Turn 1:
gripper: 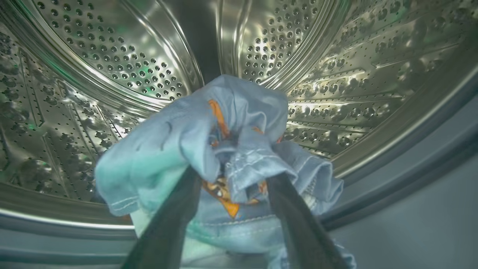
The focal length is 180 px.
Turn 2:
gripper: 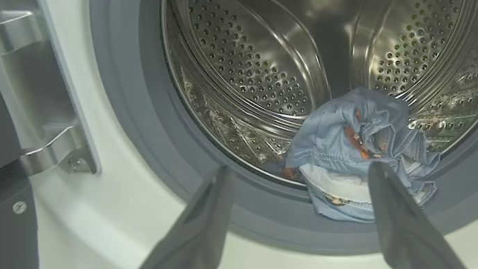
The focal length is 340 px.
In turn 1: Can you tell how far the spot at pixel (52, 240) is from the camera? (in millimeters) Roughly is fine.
106 mm
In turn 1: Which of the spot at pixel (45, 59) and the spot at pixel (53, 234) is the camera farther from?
The spot at pixel (45, 59)
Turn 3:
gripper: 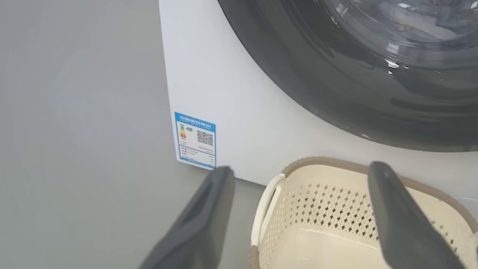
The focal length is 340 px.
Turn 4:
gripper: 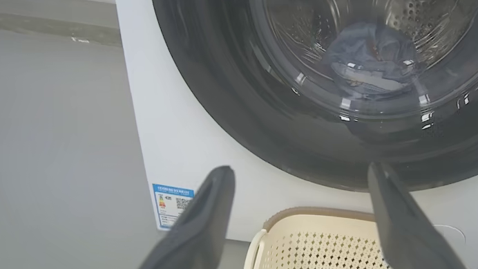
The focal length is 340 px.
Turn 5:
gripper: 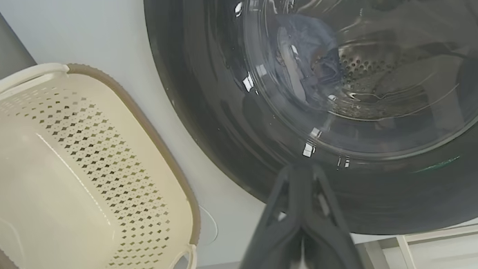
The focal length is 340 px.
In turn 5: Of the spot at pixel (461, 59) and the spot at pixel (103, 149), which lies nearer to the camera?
The spot at pixel (461, 59)
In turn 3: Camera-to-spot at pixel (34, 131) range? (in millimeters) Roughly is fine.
706 mm
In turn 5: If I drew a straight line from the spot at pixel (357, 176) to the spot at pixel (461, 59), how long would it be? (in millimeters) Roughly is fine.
181 mm
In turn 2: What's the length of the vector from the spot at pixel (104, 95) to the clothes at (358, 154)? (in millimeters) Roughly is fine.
218 mm
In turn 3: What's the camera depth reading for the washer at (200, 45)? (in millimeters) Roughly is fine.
459 mm
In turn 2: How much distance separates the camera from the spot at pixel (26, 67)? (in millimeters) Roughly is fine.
230 mm
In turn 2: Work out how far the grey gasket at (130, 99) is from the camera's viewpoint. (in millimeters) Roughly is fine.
242 mm
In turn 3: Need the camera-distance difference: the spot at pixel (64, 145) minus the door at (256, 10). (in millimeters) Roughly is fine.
317 mm
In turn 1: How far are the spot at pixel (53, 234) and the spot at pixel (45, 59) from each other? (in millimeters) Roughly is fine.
264 mm
